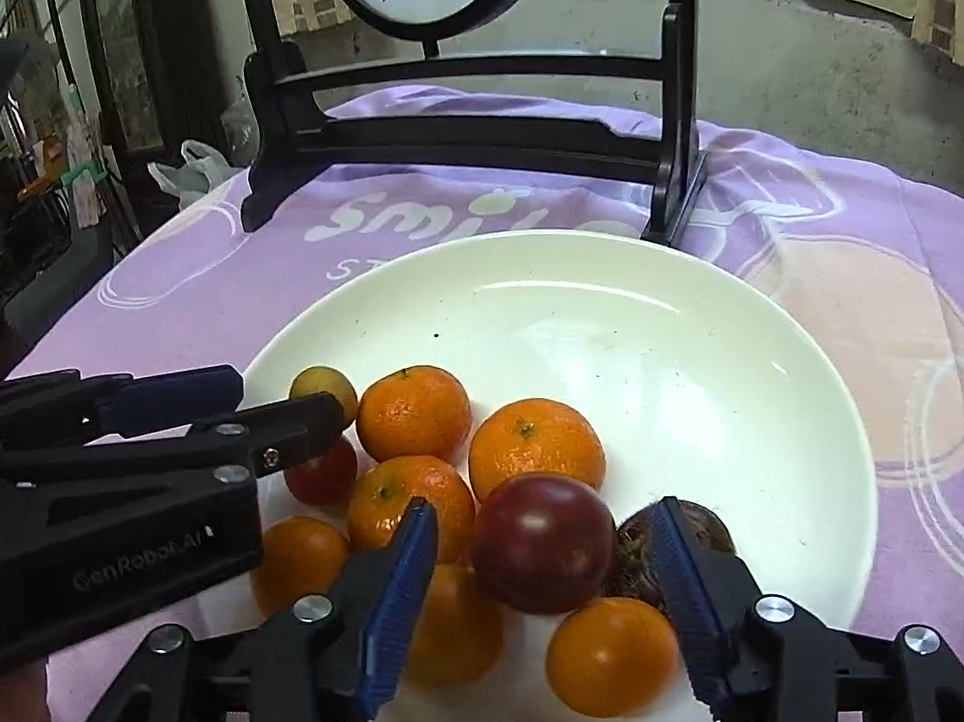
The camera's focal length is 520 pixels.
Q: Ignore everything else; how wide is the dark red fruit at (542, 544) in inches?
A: 1.4 inches
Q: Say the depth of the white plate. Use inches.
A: 9.5 inches
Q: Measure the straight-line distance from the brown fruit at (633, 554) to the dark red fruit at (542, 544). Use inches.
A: 1.5 inches
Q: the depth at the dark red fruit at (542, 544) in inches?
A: 4.8 inches
